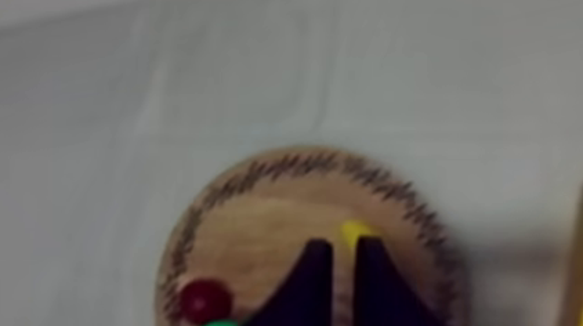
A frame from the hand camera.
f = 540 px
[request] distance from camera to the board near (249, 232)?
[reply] 0.526 metres
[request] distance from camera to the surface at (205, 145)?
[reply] 0.578 metres
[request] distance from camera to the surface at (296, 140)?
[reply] 0.543 metres
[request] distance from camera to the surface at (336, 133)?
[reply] 0.530 metres
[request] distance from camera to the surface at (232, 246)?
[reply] 0.527 metres
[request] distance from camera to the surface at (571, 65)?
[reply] 0.471 metres
